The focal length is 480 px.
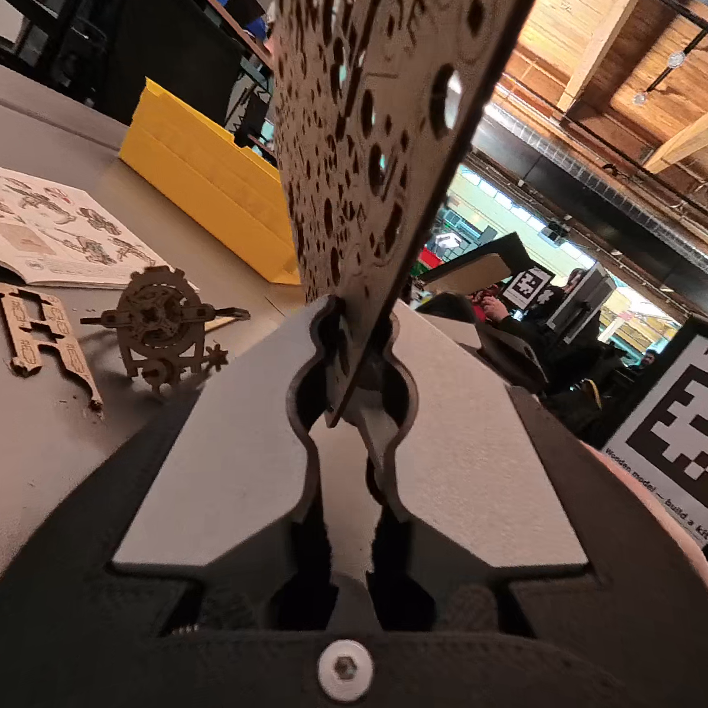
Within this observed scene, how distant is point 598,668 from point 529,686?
0.011 meters

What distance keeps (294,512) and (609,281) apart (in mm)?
2120

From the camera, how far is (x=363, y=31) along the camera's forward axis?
112 millimetres

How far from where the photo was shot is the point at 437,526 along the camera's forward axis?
0.069 meters

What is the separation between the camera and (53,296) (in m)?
0.251

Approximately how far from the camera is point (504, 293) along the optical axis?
9.932 ft

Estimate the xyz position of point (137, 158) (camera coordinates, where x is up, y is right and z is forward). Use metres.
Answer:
(0.247, -0.269, 0.591)

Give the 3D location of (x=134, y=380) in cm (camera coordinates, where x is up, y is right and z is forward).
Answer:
(-1.2, -11.0, 24.3)

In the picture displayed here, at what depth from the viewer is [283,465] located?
0.261ft

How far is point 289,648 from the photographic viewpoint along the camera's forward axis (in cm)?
5.3

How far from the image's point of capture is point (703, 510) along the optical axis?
620 mm

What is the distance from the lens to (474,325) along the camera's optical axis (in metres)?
0.201

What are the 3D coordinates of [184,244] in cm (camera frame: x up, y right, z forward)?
(11.2, -16.9, 47.5)

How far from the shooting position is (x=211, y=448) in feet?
0.273

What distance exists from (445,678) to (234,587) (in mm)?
31
